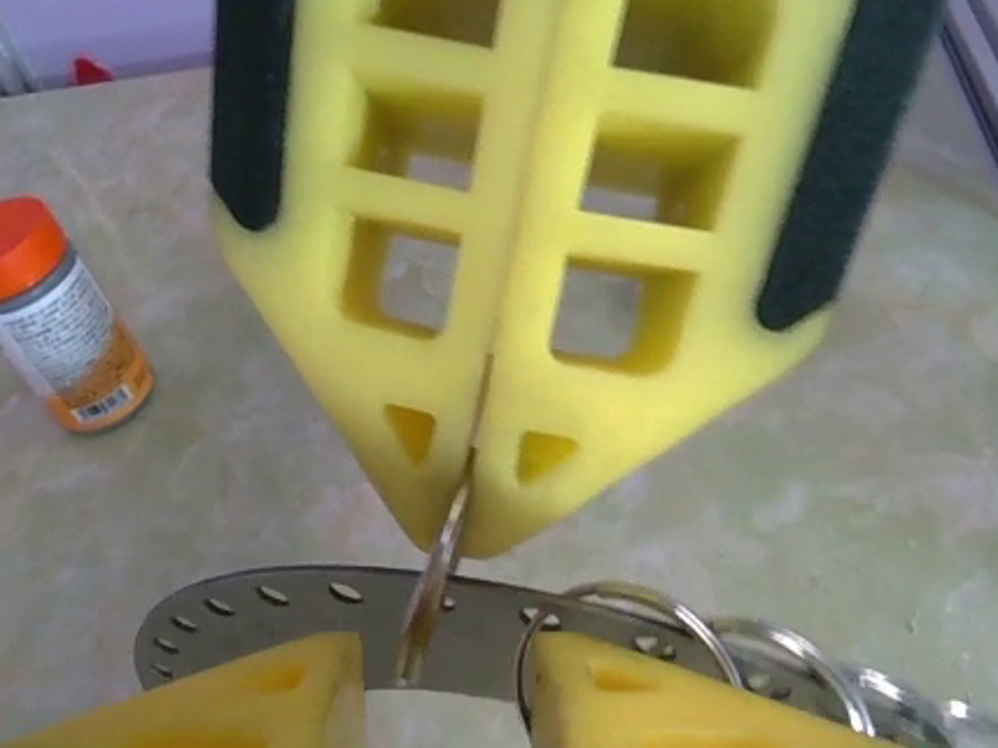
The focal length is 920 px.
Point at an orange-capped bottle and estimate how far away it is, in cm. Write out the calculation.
Pixel: (10, 262)
Edges: (3, 347), (96, 285)
Apparent size = √((96 - 3)² + (347 - 285)²) = 112 px
True size ≈ 4.8 cm
Distance = focal length × true size / apparent size = 920 × 4.8 / 112 = 39.4 cm
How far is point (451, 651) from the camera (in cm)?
11.3
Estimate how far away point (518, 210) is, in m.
0.071
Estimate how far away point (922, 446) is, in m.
0.338
